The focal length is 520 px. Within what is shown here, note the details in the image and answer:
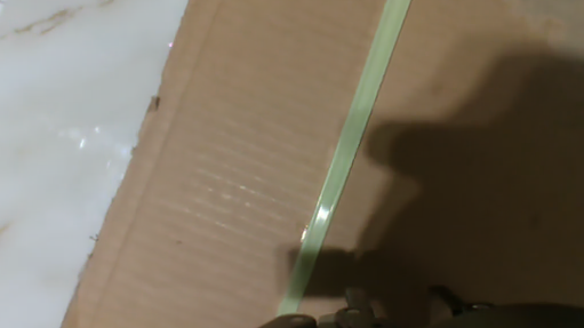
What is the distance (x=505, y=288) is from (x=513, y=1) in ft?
0.547

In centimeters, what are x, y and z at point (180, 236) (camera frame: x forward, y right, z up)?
(29.0, -6.3, -4.0)

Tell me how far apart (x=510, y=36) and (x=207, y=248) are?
0.212 m

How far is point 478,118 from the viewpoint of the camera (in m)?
0.298

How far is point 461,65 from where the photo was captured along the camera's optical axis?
0.978ft

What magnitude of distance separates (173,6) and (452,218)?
0.653 ft

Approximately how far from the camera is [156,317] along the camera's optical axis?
0.946ft

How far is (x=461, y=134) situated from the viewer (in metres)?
0.297

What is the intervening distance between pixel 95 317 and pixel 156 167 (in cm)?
8.9

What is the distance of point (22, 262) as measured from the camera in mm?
290

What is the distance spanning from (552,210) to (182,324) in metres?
0.223

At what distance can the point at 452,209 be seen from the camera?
0.296m

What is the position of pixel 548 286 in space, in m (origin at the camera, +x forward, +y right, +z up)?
(0.298, 0.150, -0.072)

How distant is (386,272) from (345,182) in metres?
0.057

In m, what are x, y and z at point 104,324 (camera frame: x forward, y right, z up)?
(0.288, -0.104, -0.089)

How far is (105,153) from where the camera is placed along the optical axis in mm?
292

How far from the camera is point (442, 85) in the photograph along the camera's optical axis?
0.977ft

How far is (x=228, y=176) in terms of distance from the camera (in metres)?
0.293
